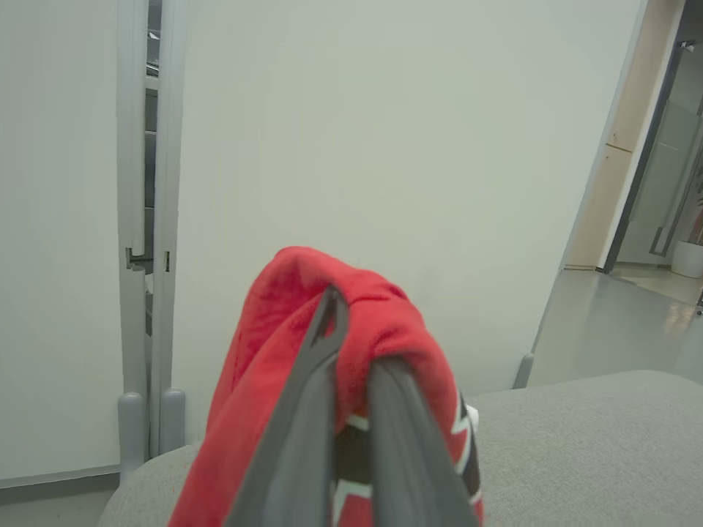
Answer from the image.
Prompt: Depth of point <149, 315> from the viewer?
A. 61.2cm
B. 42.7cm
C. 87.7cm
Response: A. 61.2cm

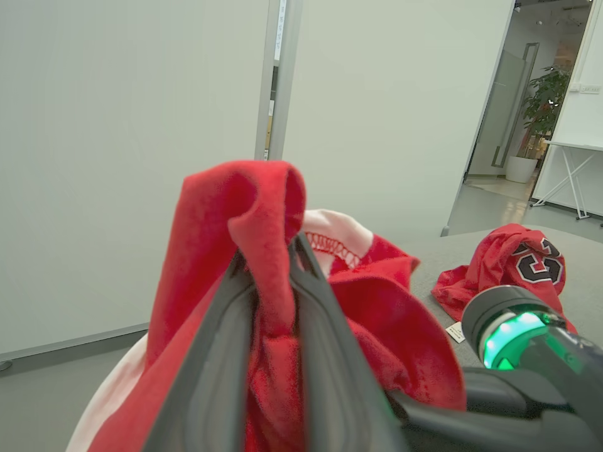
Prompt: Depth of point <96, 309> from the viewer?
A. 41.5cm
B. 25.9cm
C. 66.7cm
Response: C. 66.7cm

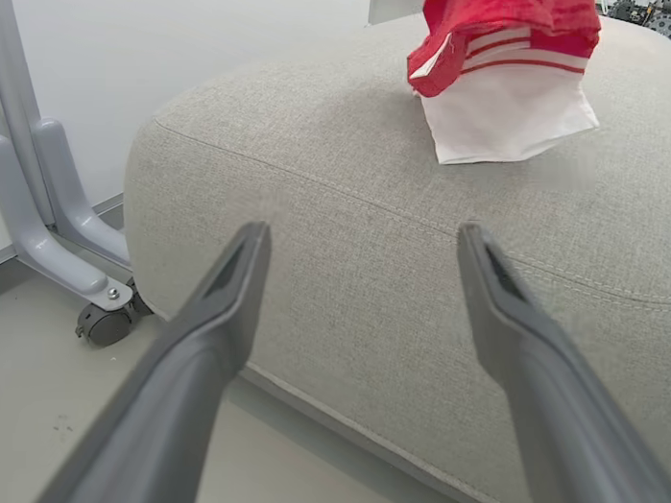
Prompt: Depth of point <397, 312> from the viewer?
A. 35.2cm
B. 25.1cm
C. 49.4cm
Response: A. 35.2cm

